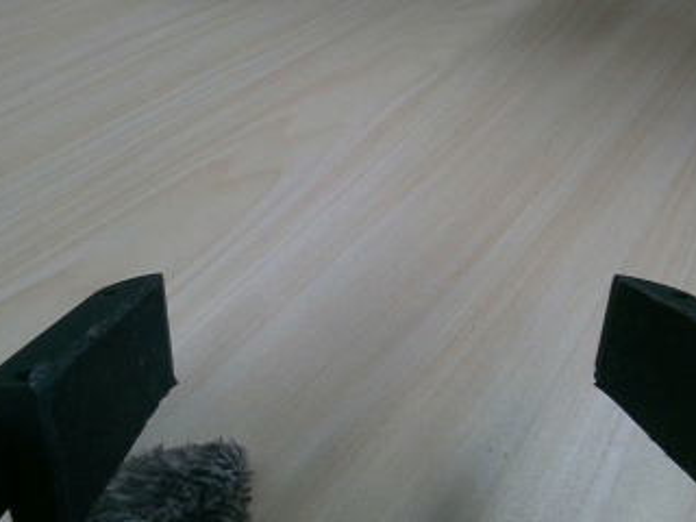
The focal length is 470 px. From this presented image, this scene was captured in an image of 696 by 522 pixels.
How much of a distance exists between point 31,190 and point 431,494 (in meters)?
0.187

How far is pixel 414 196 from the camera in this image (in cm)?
19.3

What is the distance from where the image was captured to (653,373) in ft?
0.258

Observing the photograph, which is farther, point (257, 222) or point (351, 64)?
point (351, 64)

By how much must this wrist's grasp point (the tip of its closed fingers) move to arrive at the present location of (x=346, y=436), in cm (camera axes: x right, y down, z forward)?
(-0.8, 4.3, 2.2)

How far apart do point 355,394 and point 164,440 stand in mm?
56

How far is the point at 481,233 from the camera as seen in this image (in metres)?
0.183

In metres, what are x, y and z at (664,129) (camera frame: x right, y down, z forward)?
(0.151, -0.063, 0.226)

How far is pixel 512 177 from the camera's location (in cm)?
20.2

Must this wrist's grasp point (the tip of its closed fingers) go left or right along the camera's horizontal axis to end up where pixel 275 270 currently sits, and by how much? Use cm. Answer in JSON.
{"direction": "left", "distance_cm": 3.4}

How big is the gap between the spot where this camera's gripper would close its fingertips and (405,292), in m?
0.053

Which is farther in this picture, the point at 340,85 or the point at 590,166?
the point at 340,85

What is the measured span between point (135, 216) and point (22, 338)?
58 mm

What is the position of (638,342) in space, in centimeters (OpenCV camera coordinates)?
(5.0, 1.4, 8.2)

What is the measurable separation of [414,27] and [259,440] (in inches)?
9.55

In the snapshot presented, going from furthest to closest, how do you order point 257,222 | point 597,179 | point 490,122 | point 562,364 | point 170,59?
point 170,59, point 490,122, point 597,179, point 257,222, point 562,364

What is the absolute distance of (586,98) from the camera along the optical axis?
238 millimetres

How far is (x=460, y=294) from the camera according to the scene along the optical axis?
0.166 m

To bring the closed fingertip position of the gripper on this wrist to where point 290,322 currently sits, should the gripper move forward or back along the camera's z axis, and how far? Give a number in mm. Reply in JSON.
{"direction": "forward", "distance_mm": 43}

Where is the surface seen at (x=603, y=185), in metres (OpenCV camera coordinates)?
(0.108, -0.032, 0.201)

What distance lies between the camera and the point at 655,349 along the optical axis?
0.078m

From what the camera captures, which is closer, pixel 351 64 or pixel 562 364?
pixel 562 364

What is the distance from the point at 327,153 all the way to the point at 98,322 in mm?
150

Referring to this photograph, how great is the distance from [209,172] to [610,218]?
164mm

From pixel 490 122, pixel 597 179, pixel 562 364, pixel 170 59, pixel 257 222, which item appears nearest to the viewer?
pixel 562 364

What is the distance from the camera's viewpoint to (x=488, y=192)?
196 mm

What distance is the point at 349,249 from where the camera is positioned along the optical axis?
0.577 ft
